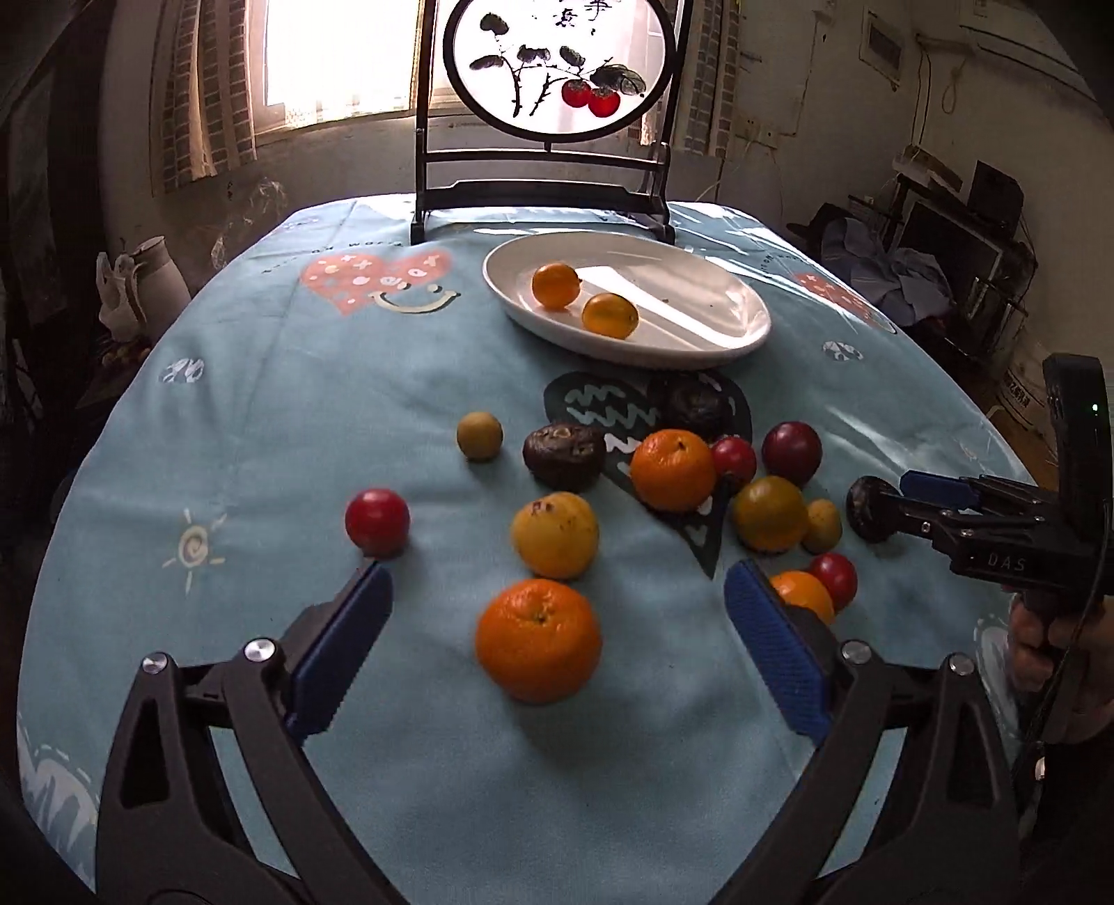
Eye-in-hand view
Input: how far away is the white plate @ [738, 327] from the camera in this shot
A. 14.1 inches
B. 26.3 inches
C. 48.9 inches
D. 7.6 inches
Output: A.
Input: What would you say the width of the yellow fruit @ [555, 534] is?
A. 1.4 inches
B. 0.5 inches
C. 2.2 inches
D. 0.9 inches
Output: A.
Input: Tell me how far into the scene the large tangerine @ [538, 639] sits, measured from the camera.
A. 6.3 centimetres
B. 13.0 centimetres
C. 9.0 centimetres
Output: B.
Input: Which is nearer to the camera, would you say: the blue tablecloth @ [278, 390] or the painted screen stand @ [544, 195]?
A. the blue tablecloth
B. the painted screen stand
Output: A.
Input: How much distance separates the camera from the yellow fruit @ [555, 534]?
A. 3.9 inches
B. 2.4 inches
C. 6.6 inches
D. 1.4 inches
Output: C.
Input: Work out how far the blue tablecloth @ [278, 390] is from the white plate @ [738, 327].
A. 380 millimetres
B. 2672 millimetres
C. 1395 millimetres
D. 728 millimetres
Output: A.
